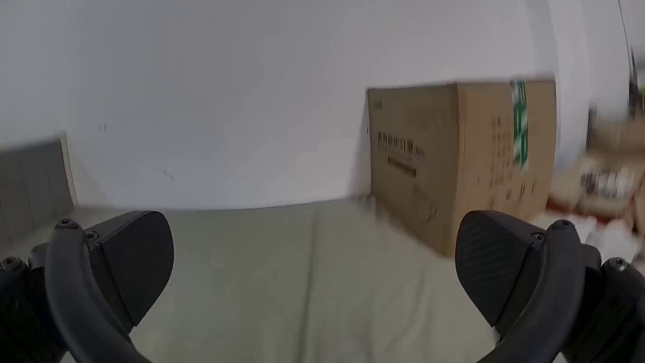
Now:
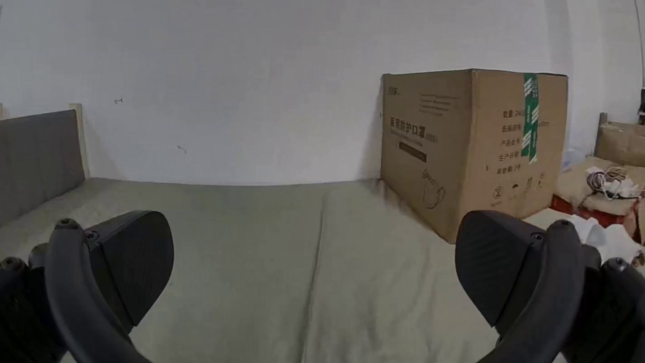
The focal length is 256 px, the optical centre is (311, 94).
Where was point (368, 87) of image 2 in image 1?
[354, 105]
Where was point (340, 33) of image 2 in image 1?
[323, 49]
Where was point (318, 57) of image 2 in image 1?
[301, 75]
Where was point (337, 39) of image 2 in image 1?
[320, 56]
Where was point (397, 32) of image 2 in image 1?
[380, 45]
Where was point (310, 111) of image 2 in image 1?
[295, 131]
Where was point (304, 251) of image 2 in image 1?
[298, 275]
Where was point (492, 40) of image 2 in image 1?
[475, 48]
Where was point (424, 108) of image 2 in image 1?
[411, 123]
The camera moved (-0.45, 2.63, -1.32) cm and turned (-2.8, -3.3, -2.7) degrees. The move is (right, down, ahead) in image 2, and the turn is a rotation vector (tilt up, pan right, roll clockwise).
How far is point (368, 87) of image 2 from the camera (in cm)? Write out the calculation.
In image 1: (354, 105)
Lens distortion: small
With the camera's turn undone = (354, 105) rotated by (2.8, 3.3, 2.7) degrees = (369, 95)
Disparity in y = 95 - 87 = 8 px, too small to triangulate
Depth by eye ≈ 115.7 cm
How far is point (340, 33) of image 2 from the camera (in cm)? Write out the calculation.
In image 1: (323, 49)
Lens distortion: small
With the camera's turn undone = (323, 49) rotated by (2.8, 3.3, 2.7) degrees = (340, 37)
Disparity in y = 37 - 33 = 4 px, too small to triangulate
Depth by eye ≈ 112.5 cm
